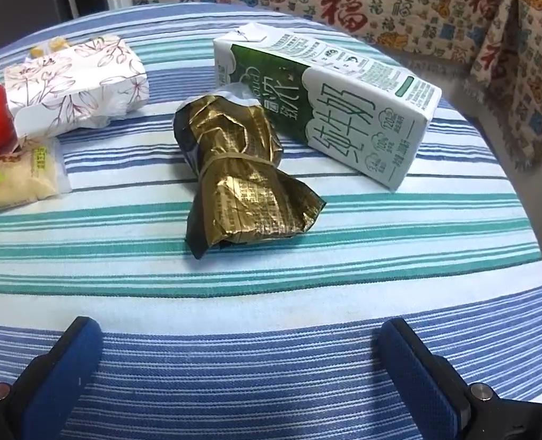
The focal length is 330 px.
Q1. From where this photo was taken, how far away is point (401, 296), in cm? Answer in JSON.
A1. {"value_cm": 12.4}

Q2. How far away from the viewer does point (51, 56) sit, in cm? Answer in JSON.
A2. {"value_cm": 15.0}

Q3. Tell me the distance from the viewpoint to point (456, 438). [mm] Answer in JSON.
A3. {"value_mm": 55}

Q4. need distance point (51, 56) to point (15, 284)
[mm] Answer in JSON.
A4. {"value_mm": 138}

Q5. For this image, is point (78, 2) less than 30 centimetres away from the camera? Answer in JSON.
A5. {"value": false}

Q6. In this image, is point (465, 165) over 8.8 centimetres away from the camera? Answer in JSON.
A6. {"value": true}

